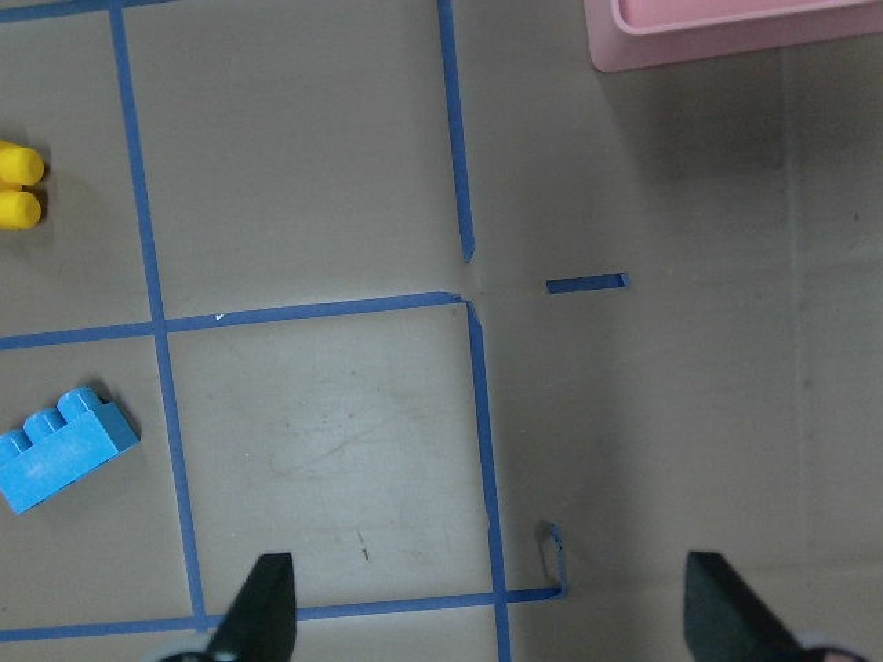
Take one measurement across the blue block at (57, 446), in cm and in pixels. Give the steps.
True size ≈ 5.9 cm
Edge pixels: (36, 413), (78, 478)
Size in the image = √((78 - 36)² + (478 - 413)²) = 77 px
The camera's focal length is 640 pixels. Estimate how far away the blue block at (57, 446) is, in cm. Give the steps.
Distance from the camera = focal length × true size / size in the image = 640 × 5.9 / 77 = 49.0 cm
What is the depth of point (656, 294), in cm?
47.8
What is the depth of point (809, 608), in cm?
49.8
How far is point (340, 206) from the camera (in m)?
0.478
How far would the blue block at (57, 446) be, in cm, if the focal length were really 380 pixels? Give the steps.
Distance from the camera = focal length × true size / size in the image = 380 × 5.9 / 77 = 29.1 cm
